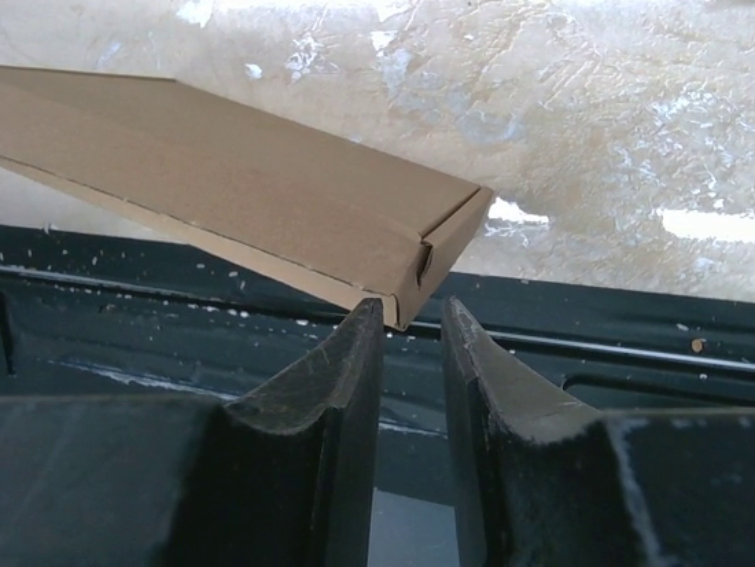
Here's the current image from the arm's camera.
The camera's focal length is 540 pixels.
<question>Is the separation between the box at (330,216) and the tool tip below 11 centimetres? Answer yes or no.</question>
<answer>Yes.</answer>
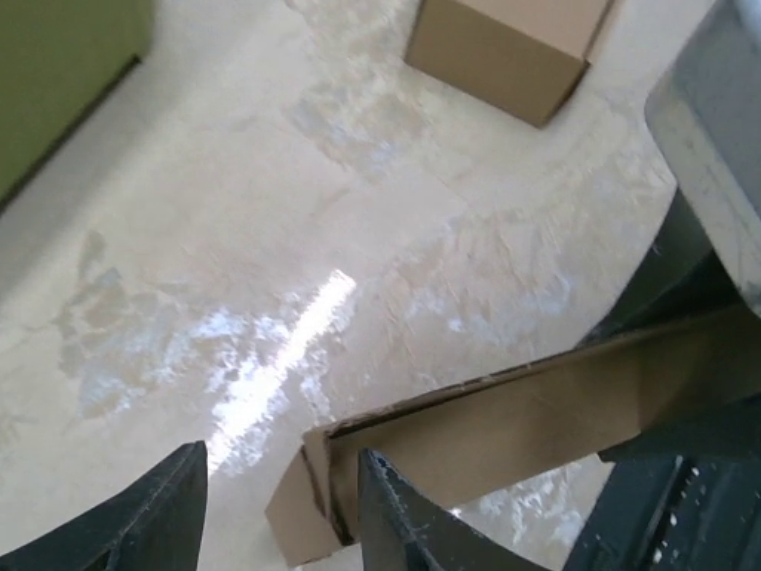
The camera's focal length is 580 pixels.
<question>Is the separation between the plain brown corrugated-cardboard paper box at (518,55) and the tool tip below 60 centimetres? Answer yes or no.</question>
<answer>Yes.</answer>
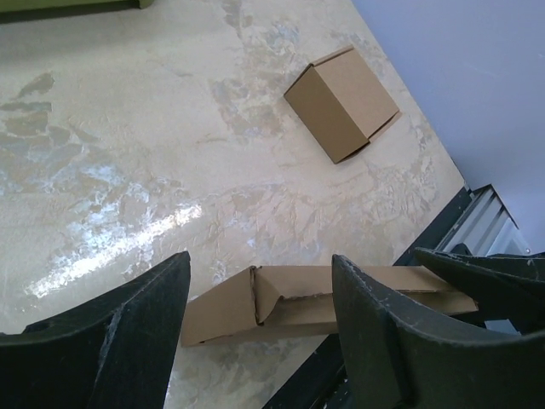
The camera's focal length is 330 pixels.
<question>Is the separation between the small compact brown cardboard cube at (337,97) and the tool tip below 42 centimetres? Answer yes or no.</question>
<answer>Yes.</answer>
